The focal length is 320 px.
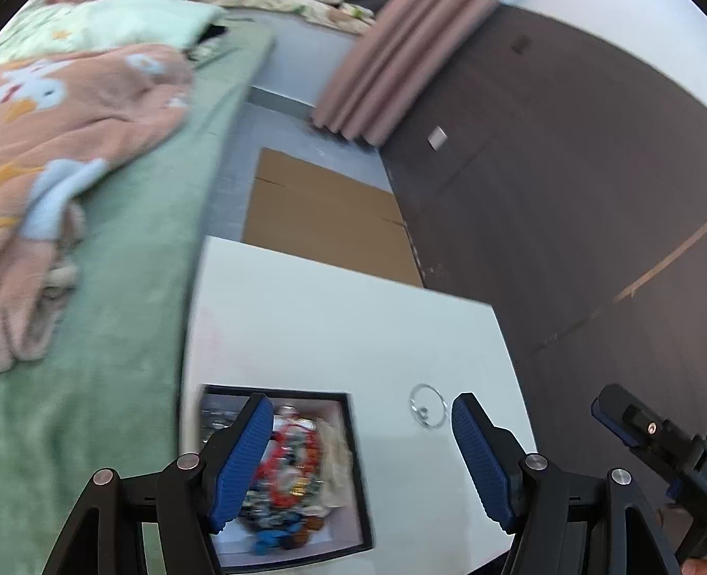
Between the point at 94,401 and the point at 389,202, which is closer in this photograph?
the point at 94,401

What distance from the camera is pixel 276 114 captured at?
4.838 ft

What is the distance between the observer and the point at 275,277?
31.7cm

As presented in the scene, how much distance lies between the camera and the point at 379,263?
114.9 centimetres

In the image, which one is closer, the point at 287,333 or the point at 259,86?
the point at 287,333

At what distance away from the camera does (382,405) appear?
0.294m

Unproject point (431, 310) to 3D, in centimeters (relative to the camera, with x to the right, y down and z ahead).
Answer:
(10.5, 3.0, 41.7)

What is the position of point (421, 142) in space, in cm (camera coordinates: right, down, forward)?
(32.2, -70.4, 139.8)

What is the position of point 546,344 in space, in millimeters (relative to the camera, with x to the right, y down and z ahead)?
(503, 140, 713)

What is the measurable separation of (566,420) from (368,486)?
64.3cm

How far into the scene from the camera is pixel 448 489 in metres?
0.268

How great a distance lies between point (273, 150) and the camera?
1.259 meters

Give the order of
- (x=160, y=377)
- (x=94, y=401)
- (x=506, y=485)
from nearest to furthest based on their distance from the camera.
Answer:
(x=506, y=485), (x=94, y=401), (x=160, y=377)

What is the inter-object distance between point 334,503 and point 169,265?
251mm

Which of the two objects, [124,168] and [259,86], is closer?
[124,168]

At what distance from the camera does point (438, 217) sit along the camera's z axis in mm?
1202

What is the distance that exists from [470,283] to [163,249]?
36.36 inches

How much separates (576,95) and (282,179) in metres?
1.105

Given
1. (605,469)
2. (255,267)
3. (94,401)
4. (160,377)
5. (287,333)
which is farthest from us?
(605,469)

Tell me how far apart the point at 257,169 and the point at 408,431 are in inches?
44.07

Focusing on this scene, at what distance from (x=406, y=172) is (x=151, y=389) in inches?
57.90

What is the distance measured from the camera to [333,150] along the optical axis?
59.49 inches

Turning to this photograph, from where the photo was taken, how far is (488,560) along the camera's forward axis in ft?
0.740
